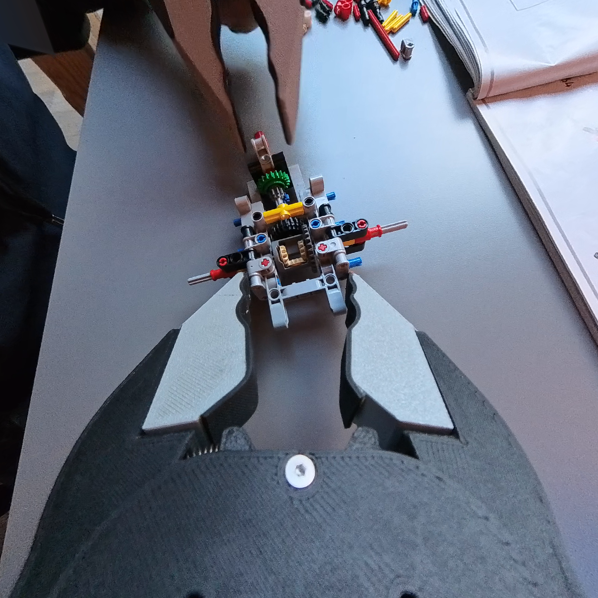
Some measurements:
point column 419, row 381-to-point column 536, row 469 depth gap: 6 centimetres
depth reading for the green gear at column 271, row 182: 16 centimetres
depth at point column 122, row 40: 25 centimetres
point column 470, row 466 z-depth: 5 centimetres
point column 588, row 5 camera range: 19 centimetres
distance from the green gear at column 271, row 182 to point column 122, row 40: 27 centimetres
